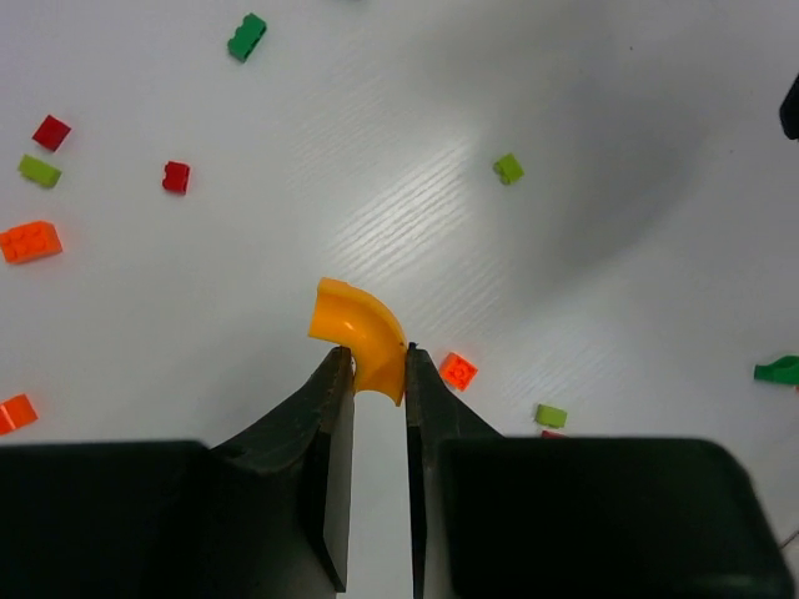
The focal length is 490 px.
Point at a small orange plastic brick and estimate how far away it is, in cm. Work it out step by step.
Pixel: (29, 242)
Opposite edges: (25, 225), (34, 259)
Size in pixels = √((34 − 25)² + (259 − 225)²) = 35 px
True size ≈ 1.8 cm
Distance from the camera = focal length × true size / size in pixels = 490 × 1.8 / 35 = 25.2 cm
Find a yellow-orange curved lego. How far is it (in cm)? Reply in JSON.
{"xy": [351, 318], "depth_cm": 14.0}
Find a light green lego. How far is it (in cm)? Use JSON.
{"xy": [31, 167], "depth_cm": 25.5}
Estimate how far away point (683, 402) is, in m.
0.316
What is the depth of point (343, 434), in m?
0.098
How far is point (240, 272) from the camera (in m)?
0.276
